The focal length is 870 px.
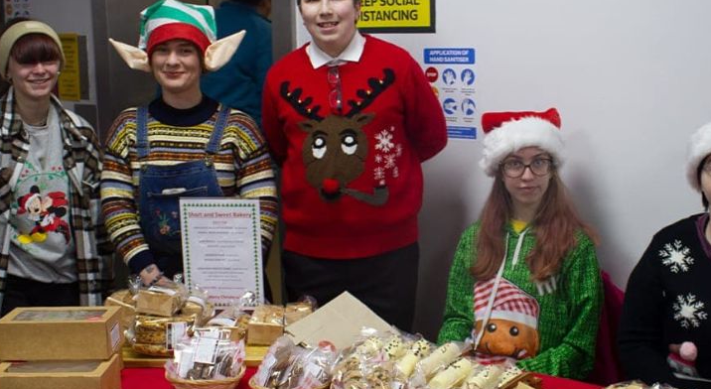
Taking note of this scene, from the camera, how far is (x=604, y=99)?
292cm

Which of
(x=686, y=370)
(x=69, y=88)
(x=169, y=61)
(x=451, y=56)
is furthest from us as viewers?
(x=69, y=88)

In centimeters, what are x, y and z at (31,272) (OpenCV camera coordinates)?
(-105, 25, 291)

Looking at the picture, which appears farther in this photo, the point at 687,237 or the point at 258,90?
the point at 258,90

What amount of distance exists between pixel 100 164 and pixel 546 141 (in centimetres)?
147

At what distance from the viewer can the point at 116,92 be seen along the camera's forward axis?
424cm

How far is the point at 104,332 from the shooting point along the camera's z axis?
2090mm

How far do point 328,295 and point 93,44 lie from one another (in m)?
1.98

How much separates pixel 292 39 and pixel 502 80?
3.13 ft

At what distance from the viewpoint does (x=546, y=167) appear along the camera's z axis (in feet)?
8.56

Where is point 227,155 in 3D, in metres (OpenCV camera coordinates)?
(-0.40, -0.12, 2.79)

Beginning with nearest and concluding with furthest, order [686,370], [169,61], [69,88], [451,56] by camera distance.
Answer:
[686,370] < [169,61] < [451,56] < [69,88]

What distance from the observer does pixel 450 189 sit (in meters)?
3.39

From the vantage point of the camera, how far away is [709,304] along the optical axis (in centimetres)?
224

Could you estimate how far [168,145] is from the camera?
9.07 ft

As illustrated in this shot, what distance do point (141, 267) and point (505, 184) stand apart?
1.15 metres

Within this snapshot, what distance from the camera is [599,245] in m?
2.87

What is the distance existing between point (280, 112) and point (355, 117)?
0.89ft

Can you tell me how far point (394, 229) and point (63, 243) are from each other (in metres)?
1.08

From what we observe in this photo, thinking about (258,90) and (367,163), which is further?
(258,90)

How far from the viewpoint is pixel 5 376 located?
2.06 m

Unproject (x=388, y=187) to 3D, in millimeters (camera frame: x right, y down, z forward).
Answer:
(110, -25, 2838)

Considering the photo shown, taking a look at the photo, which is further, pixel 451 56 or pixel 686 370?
pixel 451 56
